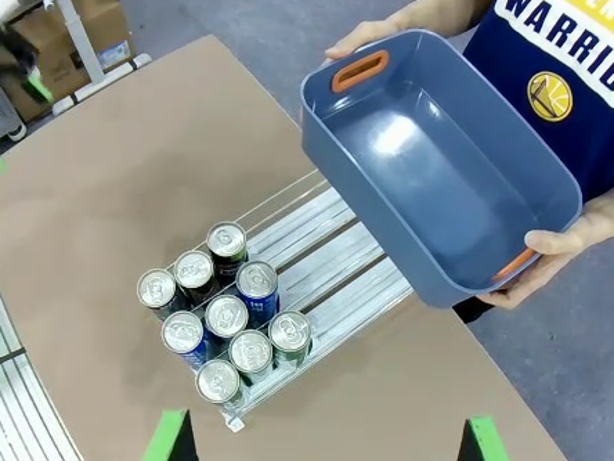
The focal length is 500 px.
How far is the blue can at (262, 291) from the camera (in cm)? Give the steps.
Physical size ≈ 4.6 cm
Endpoints: (242, 299), (277, 286)
Size in the image = sqrt((277 - 242)^2 + (299 - 286)^2) = 37 px
Distance from the camera = focal length * physical size / size in the image = 500 * 4.6 / 37 = 62.2 cm
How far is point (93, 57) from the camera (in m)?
1.674
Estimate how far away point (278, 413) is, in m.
0.699
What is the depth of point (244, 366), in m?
0.579
